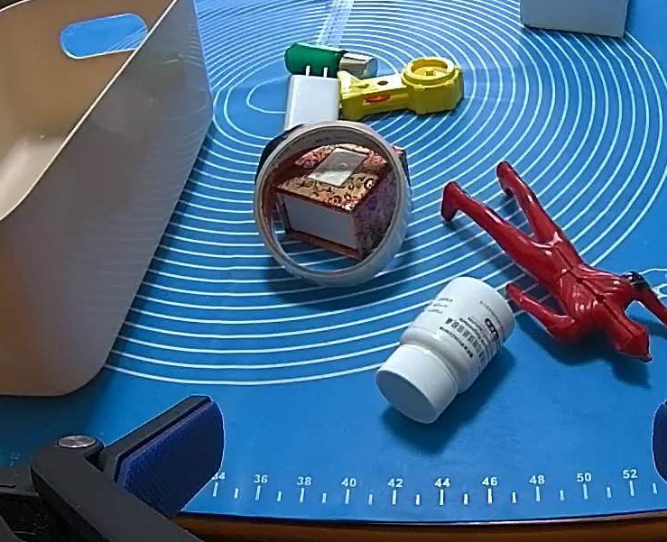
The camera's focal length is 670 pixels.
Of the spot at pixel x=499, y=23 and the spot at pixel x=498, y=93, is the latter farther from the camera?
No.
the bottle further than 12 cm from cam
Yes.
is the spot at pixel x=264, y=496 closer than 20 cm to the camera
No.
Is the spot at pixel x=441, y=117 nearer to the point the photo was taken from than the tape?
No.
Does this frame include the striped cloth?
No.
